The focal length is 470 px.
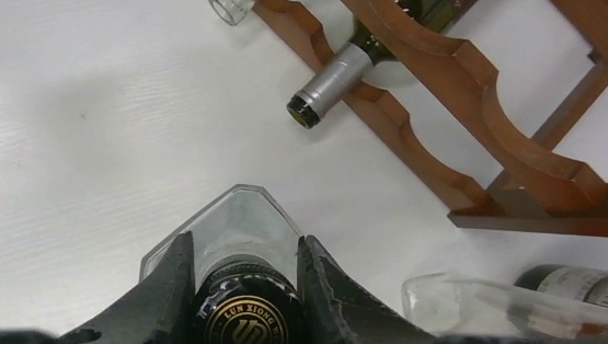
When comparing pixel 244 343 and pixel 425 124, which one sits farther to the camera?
pixel 425 124

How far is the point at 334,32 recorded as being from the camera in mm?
395

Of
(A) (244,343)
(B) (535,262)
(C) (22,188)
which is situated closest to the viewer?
(A) (244,343)

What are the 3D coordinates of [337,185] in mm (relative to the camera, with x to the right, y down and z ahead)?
(27, 12, 400)

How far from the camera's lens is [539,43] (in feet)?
1.487

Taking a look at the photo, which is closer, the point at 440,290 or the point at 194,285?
the point at 194,285

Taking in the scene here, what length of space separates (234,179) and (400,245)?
5.94 inches

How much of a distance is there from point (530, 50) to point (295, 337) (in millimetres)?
429

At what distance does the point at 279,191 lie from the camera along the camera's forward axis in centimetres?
38.8

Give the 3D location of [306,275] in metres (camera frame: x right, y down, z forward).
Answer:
(0.000, 0.024, 0.109)

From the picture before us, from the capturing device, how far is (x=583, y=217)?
27.9cm

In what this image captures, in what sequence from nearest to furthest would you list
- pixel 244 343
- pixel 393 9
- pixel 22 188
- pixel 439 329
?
pixel 244 343 < pixel 393 9 < pixel 22 188 < pixel 439 329

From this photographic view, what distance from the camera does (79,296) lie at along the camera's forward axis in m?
0.347

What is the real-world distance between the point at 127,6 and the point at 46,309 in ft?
0.811

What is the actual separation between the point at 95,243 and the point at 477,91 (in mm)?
286

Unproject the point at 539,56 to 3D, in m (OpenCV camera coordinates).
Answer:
(0.211, -0.104, 0.452)

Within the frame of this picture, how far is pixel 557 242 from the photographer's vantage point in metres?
0.442

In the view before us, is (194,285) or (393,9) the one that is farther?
(393,9)

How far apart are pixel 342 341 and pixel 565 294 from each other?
35.7 centimetres

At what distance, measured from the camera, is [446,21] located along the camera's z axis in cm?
36.5

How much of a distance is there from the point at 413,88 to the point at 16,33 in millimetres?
327

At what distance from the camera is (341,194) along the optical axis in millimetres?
400

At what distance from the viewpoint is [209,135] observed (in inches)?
14.94
